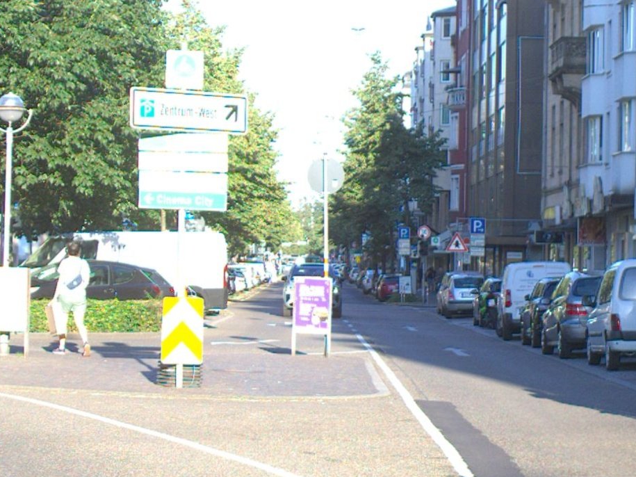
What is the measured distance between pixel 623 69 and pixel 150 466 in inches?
2277

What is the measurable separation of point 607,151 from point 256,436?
185 ft

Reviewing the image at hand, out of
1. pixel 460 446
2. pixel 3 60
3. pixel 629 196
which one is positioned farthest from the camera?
pixel 629 196

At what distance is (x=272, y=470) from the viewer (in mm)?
17495

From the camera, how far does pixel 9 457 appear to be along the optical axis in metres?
18.3

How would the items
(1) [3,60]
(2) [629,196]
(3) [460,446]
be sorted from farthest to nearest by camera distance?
(2) [629,196] > (1) [3,60] > (3) [460,446]

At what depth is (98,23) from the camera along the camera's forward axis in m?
50.7

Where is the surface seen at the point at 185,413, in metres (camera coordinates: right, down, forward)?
(-1.31, 1.72, 23.52)

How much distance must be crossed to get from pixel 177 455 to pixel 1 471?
202 centimetres

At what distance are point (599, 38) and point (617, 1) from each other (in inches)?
195

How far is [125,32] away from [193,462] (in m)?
33.9

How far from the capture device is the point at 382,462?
1835cm

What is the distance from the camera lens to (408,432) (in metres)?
21.8

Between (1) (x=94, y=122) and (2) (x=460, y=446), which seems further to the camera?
(1) (x=94, y=122)

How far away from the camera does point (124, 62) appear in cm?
5111

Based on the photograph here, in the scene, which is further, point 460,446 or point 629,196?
point 629,196

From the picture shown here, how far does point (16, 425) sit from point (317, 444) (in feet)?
10.4

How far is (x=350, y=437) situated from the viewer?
21.0m

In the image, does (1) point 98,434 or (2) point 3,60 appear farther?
(2) point 3,60

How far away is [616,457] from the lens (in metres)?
20.0

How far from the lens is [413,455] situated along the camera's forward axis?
19168mm

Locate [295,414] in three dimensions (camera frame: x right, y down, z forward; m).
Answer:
(-0.23, 1.77, 24.01)

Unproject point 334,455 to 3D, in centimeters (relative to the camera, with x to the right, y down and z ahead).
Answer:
(14, 172, 1902)
